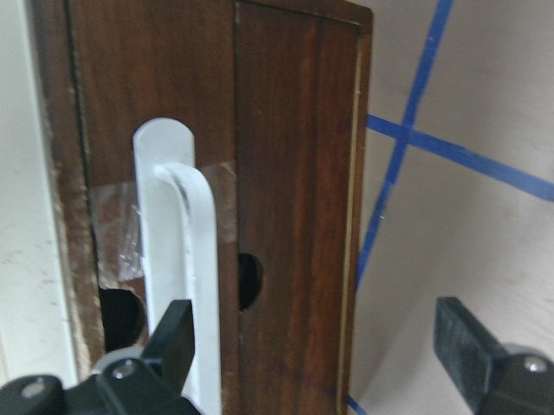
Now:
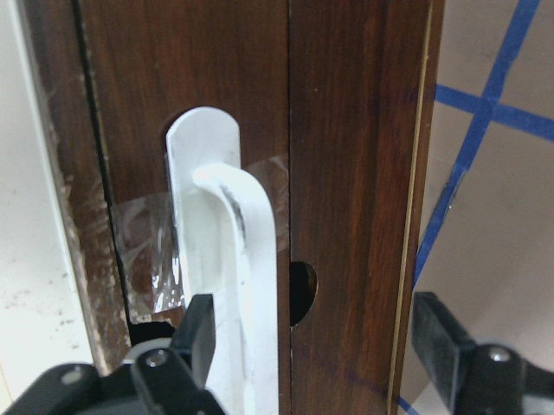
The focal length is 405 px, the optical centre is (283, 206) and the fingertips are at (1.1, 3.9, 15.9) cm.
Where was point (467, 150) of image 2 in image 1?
[392, 168]
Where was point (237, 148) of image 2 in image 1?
[191, 152]
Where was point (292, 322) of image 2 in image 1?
[241, 307]
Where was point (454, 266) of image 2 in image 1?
[388, 270]
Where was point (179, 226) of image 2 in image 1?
[142, 210]
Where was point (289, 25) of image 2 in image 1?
[236, 61]
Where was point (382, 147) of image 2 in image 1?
[320, 163]
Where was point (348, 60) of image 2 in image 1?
[287, 91]
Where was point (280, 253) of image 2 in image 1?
[228, 244]
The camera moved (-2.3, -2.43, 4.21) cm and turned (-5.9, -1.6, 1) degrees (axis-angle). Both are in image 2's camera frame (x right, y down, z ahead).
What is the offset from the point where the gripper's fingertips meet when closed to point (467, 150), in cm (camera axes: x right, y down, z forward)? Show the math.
Match in image 1: (392, 168)
Lens distortion: small
Without the rotation = (392, 168) rotated by (5.9, 1.6, -1) degrees = (405, 123)
Shift in x = 405 - 467 = -62 px
Pixels from centre = 405 - 283 = 122 px
Depth = (focal length * move right - pixels from centre * move ahead) / shift = (405 * (-2.3) - 122 * 4.21) / (-62) = (-931.5 - 513.62) / (-62) = -1445.12 / (-62) = 23.3 cm
Right of the camera = (x - centre x) * depth / focal length = (467 - 283) * 23.3 / 405 = 10.6 cm
Down from the camera = (y - centre y) * depth / focal length = (150 - 206) * 23.3 / 405 = -3.2 cm
Offset = (right, down, depth) - fingertips = (10.6, -3.2, 23.3) - (1.1, 3.9, 15.9) = (9.5, -7.1, 7.4) cm
Would the fingertips close on that exact spot? no
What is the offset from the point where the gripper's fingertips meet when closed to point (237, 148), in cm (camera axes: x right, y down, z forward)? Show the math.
Match in image 1: (191, 152)
Lens distortion: small
Without the rotation = (191, 152) rotated by (5.9, 1.6, -1) degrees = (200, 111)
Shift in x = 200 - 237 = -37 px
Pixels from centre = 200 - 283 = -83 px
Depth = (focal length * move right - pixels from centre * move ahead) / shift = (405 * (-2.3) - (-83) * 4.21) / (-37) = (-931.5 - (-349.43)) / (-37) = -582.07 / (-37) = 15.7 cm
Right of the camera = (x - centre x) * depth / focal length = (237 - 283) * 15.7 / 405 = -1.8 cm
Down from the camera = (y - centre y) * depth / focal length = (148 - 206) * 15.7 / 405 = -2.2 cm
Offset = (right, down, depth) - fingertips = (-1.8, -2.2, 15.7) - (1.1, 3.9, 15.9) = (-2.9, -6.1, -0.2) cm
Would the fingertips close on that exact spot? no
